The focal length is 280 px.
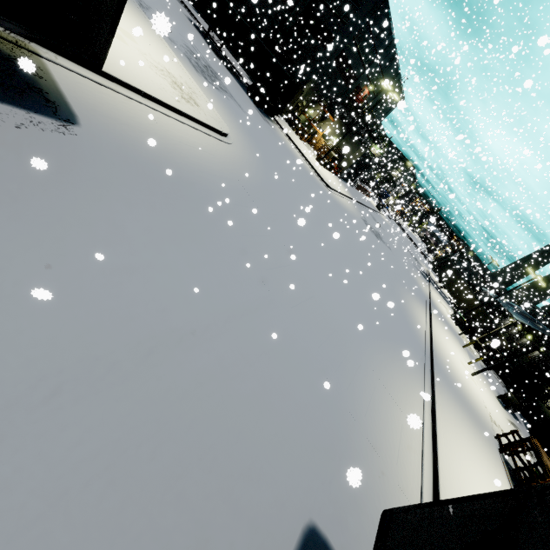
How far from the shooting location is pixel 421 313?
77.9 feet

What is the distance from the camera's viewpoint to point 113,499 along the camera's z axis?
121 inches

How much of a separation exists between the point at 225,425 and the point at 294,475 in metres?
1.65

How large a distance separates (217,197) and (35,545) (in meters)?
8.48

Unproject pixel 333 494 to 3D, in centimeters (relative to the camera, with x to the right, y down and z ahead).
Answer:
(111, 420, 532)

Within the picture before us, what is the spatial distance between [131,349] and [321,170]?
98.0 feet

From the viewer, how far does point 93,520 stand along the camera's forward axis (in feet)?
9.44

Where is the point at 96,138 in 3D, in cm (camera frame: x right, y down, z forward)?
(-427, -325, 662)

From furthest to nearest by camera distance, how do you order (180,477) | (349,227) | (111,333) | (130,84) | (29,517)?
(349,227) > (130,84) > (111,333) > (180,477) > (29,517)

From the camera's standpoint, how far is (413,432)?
9.28 metres

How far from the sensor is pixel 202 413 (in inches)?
174

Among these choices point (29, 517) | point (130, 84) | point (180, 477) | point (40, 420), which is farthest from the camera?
point (130, 84)

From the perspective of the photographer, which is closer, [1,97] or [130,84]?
[1,97]

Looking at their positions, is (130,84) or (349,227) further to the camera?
(349,227)

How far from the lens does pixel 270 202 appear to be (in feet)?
42.3

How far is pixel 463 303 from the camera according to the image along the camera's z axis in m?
40.7

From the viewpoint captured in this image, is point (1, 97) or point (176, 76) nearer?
point (1, 97)

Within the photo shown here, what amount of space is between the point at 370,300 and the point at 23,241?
561 inches

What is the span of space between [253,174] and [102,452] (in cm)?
1252

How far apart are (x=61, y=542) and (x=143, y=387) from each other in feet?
5.44

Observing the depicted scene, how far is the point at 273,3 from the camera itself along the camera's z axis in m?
32.8

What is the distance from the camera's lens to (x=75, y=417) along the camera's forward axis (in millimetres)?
3261

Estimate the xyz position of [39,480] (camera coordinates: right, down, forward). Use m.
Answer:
(-2.35, 2.06, 2.78)
